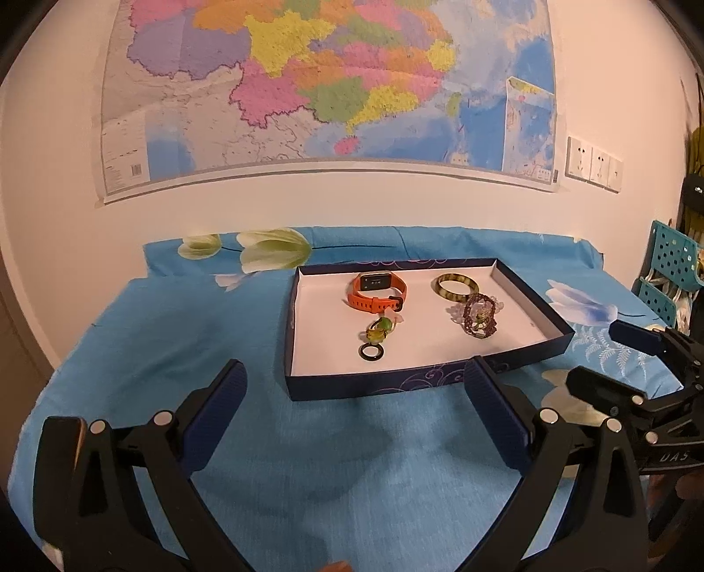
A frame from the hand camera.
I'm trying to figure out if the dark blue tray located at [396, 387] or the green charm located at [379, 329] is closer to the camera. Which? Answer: the dark blue tray
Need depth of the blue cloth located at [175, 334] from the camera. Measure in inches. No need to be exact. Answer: approx. 10 in
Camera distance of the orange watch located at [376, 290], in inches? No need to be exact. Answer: approx. 14 in
